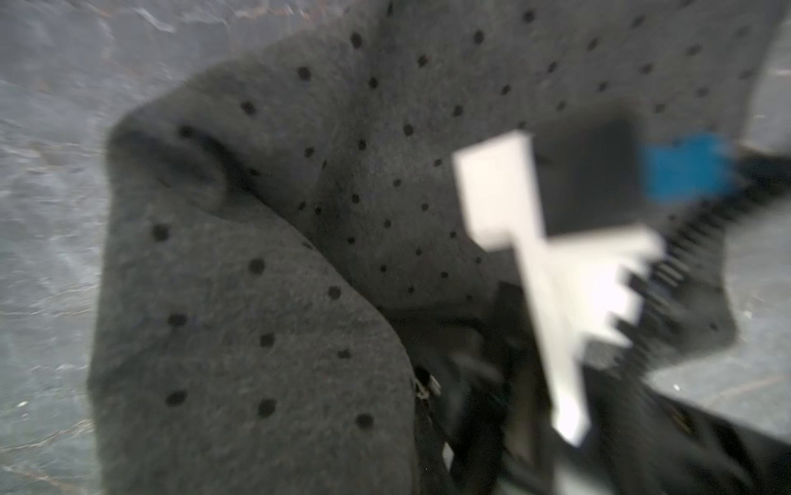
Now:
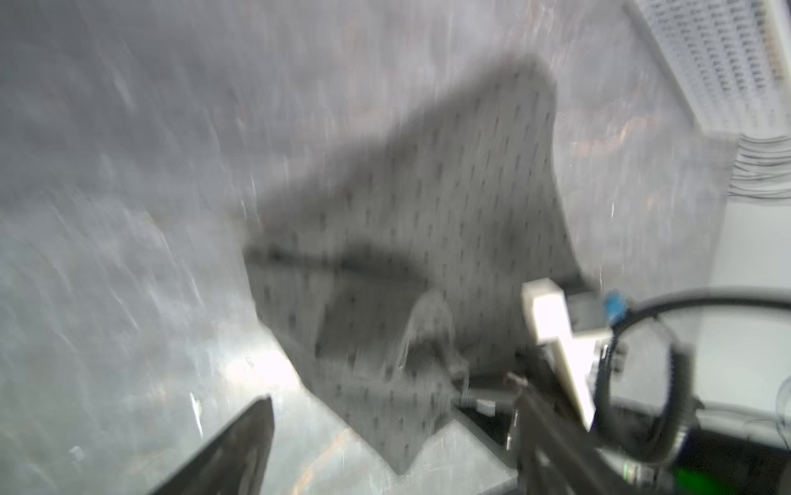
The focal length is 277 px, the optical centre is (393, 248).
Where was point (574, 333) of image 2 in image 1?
moved
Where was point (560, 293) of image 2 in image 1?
moved
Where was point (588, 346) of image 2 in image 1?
moved
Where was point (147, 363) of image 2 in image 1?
[72, 327]
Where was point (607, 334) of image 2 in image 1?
moved
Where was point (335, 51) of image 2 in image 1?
out of view
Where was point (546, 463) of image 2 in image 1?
on the gripper
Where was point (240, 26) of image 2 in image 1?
out of view
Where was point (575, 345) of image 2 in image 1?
moved
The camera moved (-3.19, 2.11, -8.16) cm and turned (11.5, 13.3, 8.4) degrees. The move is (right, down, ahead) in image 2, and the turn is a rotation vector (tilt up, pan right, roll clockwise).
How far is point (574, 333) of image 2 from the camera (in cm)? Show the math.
Same point in image 1: it moved, so can't triangulate
Depth by eye: about 18.4 cm
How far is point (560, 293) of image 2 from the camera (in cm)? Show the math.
Same point in image 1: it moved, so can't triangulate
Depth by eye: about 18.4 cm
